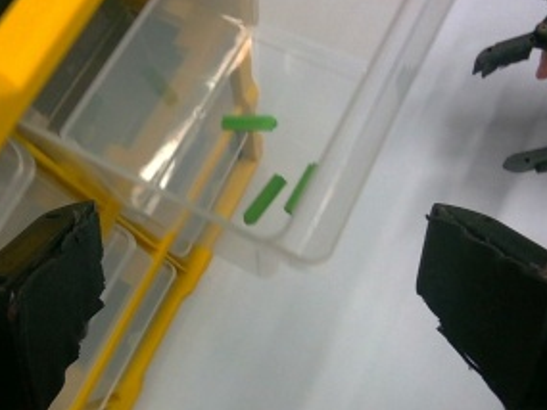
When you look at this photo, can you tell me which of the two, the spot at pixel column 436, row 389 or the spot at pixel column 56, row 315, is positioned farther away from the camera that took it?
The spot at pixel column 436, row 389.
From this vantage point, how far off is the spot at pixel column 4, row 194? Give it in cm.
10.9 cm.
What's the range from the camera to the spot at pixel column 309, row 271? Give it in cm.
39.0 cm.
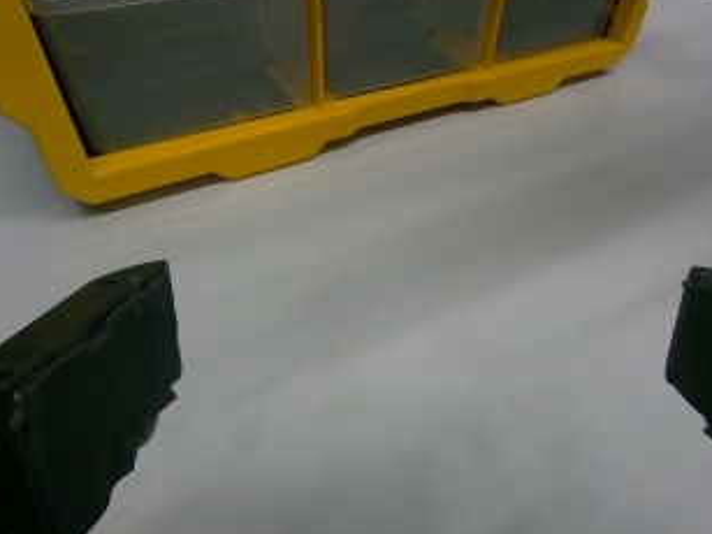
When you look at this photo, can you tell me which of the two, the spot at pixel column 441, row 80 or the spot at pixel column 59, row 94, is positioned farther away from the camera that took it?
The spot at pixel column 441, row 80.
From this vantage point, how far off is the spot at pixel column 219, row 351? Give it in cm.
19.0 cm.
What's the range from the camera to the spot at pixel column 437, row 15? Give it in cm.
28.1 cm.
